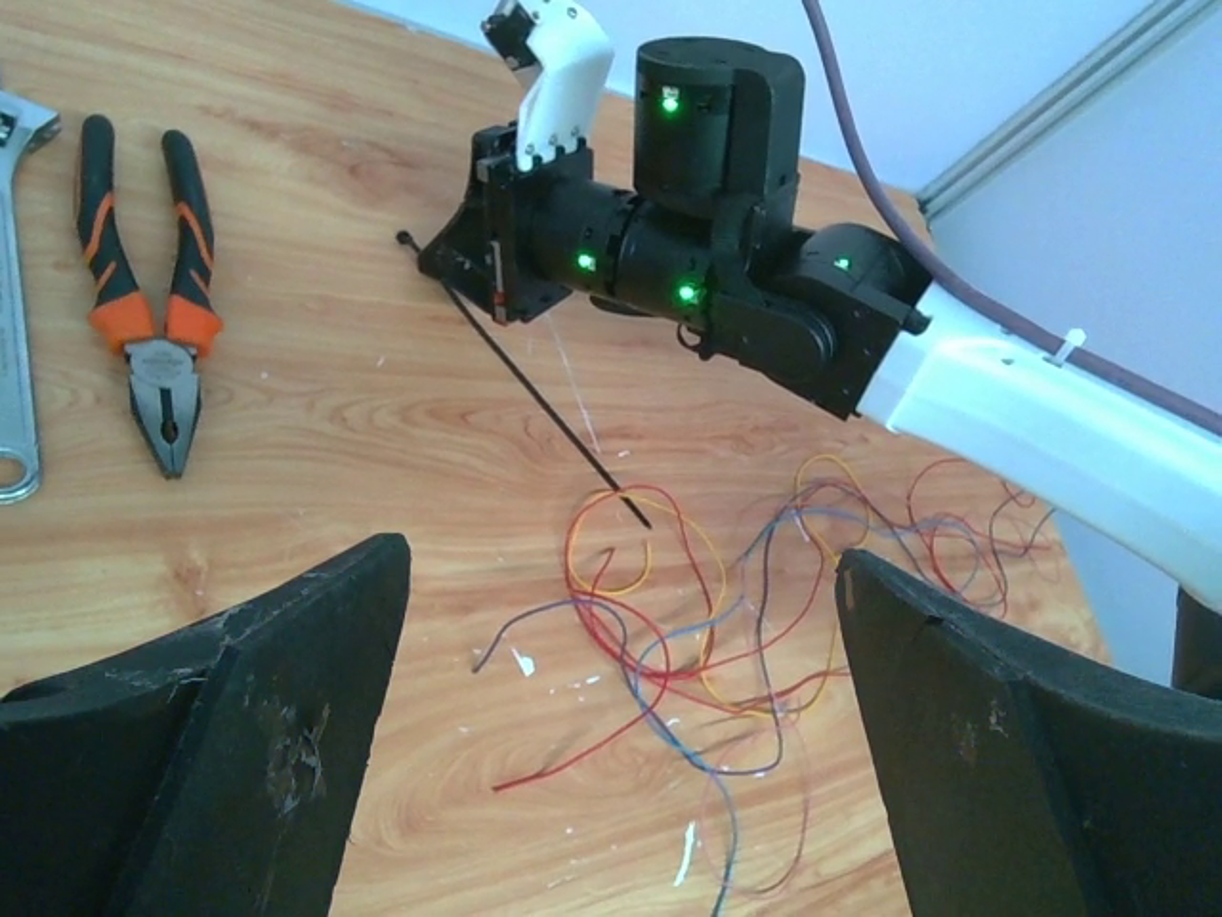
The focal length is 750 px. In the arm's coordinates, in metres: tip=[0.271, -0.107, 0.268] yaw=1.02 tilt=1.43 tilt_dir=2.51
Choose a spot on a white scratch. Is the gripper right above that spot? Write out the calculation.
White scratch: at (690, 839)
Where the gripper would land: (354, 745)
Error right in the picture ≈ 0.191 m
Error up in the picture ≈ -0.028 m
Picture right, in the arm's axes = (cos(yaw), sin(yaw)) = (cos(1.02), sin(1.02)) = (0.523, 0.852)
Picture up, in the arm's axes = (-sin(yaw), cos(yaw)) = (-0.852, 0.523)
Move = error right * picture right + error up * picture up = 0.191 * (0.523, 0.852) + (-0.028) * (-0.852, 0.523) = (0.124, 0.148) m
Goal = tip + move = (0.271, -0.107) + (0.124, 0.148) = (0.395, 0.041) m
Length of the move = sqrt(0.124^2 + 0.148^2) = 0.193 m
Lined up (within 0.02 m)? 0.193 >= 0.02, so no
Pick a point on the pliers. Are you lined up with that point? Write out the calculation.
Pliers: at (163, 381)
Where the gripper would land: (354, 745)
Error right in the picture ≈ -0.124 m
Error up in the picture ≈ 0.147 m
Picture right, in the arm's axes = (cos(yaw), sin(yaw)) = (cos(1.02), sin(1.02)) = (0.523, 0.852)
Picture up, in the arm's axes = (-sin(yaw), cos(yaw)) = (-0.852, 0.523)
Move = error right * picture right + error up * picture up = -0.124 * (0.523, 0.852) + 0.147 * (-0.852, 0.523) = (-0.190, -0.029) m
Goal = tip + move = (0.271, -0.107) + (-0.190, -0.029) = (0.081, -0.136) m
Length of the move = sqrt((-0.190)^2 + (-0.029)^2) = 0.192 m
Lined up (within 0.02 m)? 0.192 >= 0.02, so no
